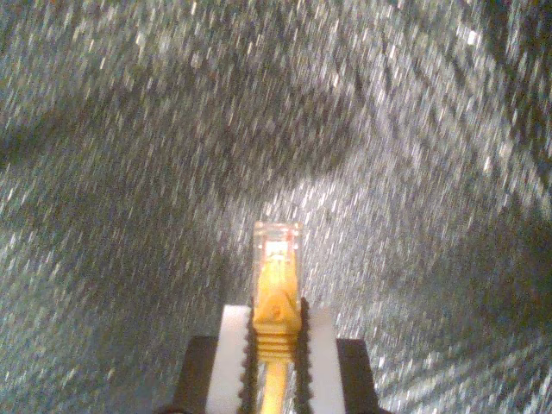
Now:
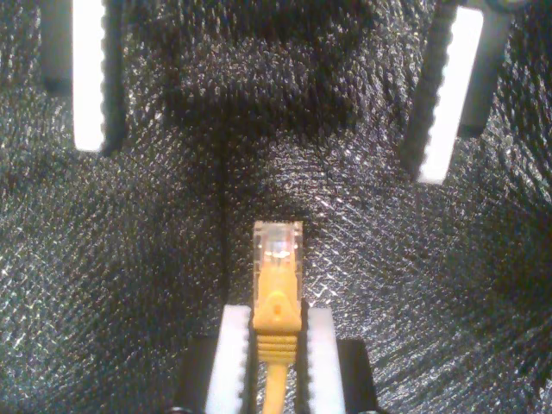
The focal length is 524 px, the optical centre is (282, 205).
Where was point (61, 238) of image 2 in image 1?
out of view
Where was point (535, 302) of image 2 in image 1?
[518, 325]
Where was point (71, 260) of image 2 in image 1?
out of view
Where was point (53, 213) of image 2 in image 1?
out of view
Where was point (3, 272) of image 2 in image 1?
out of view
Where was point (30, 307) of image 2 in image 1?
out of view
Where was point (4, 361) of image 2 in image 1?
out of view
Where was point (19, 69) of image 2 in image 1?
out of view
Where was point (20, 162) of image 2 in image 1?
out of view
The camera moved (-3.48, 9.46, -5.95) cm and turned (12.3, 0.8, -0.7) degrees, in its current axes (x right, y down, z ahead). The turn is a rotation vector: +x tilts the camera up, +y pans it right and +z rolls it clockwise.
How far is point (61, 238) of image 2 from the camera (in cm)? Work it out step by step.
In image 1: out of view, so can't triangulate
Estimated depth: about 42.2 cm
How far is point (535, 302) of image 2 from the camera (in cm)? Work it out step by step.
In image 1: (518, 325)
Lens distortion: small
Without the rotation = (518, 325) rotated by (-12.3, -0.8, 0.7) degrees = (525, 453)
Disparity in y = 453 - 302 = 151 px
Pixels from centre = 453 - 205 = 248 px
Depth = (focal length * move down - pixels from centre * move ahead) / disparity = (524 * 9.46 - 248 * (-5.95)) / 151 = (4957.04 - (-1475.6)) / 151 = 6432.64 / 151 = 42.6 cm
